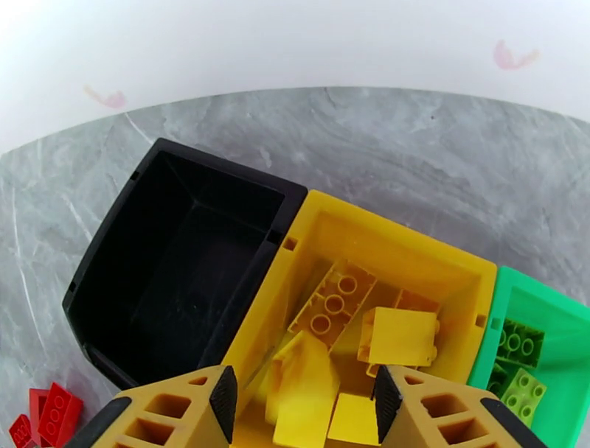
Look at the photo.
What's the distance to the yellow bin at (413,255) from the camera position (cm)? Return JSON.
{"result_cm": 16.8}
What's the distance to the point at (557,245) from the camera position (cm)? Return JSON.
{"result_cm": 22.7}
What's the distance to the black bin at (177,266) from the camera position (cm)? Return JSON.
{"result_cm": 24.2}
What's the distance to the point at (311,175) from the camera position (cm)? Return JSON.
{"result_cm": 27.1}
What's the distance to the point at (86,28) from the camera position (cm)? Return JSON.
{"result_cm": 20.7}
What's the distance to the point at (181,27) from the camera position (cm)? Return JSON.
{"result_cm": 23.8}
